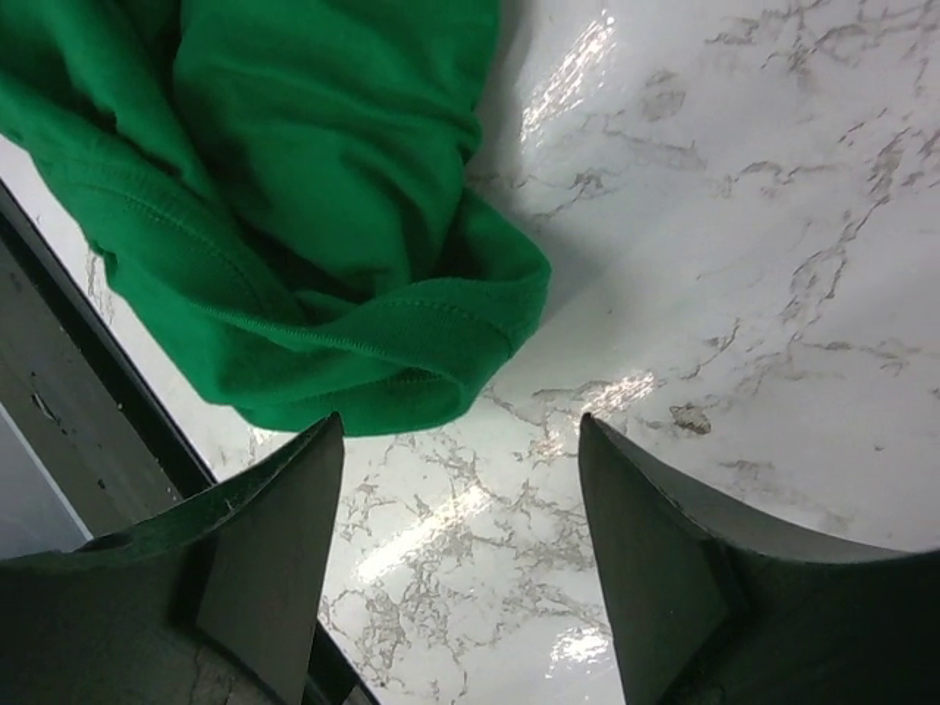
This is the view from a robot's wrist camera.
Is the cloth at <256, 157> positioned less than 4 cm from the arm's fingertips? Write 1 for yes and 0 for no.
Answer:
0
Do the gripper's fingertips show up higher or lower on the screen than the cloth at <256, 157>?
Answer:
lower
